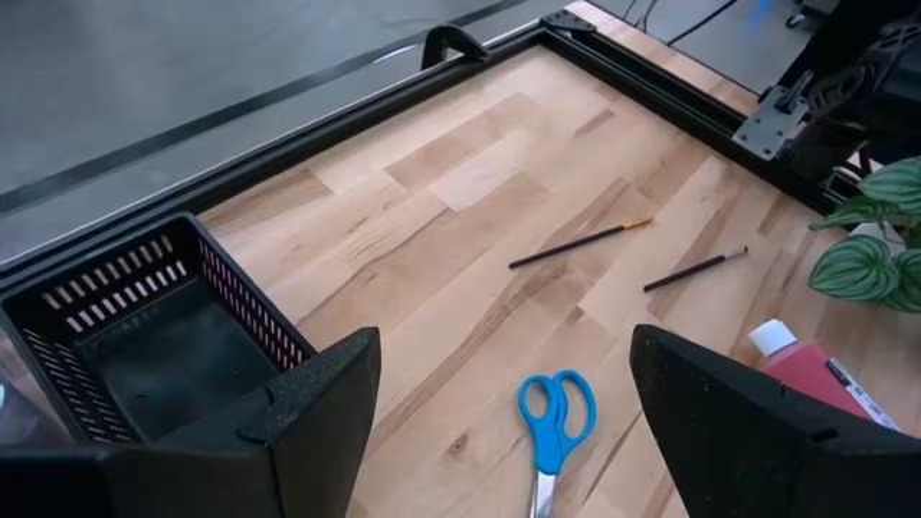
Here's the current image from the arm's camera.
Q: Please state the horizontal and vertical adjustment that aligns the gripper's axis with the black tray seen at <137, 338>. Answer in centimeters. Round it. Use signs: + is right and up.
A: (-23, -10)
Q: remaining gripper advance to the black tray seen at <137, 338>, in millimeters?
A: 173
